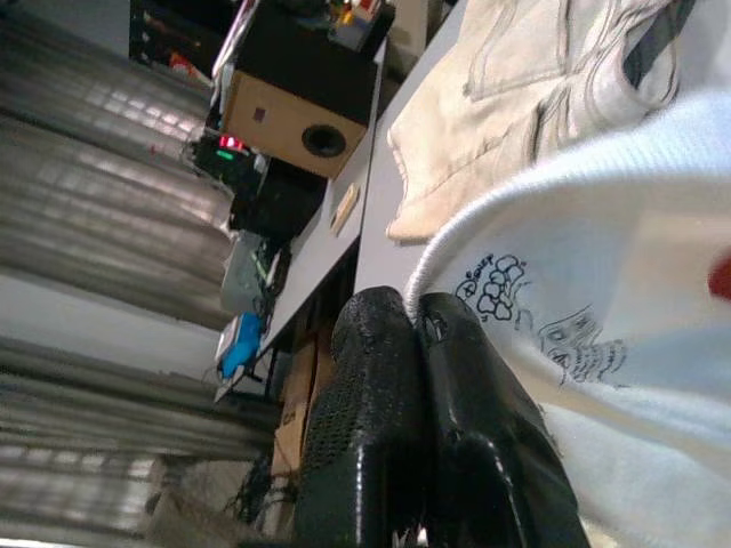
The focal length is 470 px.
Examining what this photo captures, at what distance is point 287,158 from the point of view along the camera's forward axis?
115.9 cm

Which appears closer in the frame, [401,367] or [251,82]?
[401,367]

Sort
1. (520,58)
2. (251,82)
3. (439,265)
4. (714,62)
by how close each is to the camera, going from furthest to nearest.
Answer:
(251,82) → (520,58) → (714,62) → (439,265)

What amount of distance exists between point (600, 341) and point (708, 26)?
1.045ft

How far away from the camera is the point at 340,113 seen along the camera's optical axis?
3.364 feet

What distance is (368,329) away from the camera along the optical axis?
76 mm

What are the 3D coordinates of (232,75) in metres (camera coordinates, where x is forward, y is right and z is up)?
(0.957, -0.287, 0.419)

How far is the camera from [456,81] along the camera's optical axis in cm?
57.8

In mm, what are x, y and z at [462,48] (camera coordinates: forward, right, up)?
(596, 121, 297)

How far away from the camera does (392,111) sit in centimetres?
93.5

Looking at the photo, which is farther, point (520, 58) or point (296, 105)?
point (296, 105)

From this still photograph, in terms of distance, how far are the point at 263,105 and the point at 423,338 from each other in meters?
1.05

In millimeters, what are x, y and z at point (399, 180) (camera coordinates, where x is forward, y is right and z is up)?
(789, 51, 162)

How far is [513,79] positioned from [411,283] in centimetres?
46.2

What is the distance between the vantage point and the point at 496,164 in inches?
18.56

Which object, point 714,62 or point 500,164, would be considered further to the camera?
point 500,164

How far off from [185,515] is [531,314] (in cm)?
137.9

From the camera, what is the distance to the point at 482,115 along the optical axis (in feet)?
1.71

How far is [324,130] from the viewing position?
3.514 feet

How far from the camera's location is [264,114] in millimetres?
1047

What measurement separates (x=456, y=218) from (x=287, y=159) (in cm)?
112.6

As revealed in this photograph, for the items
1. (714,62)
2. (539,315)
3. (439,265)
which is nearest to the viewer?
(439,265)

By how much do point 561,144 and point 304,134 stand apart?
81.5 cm
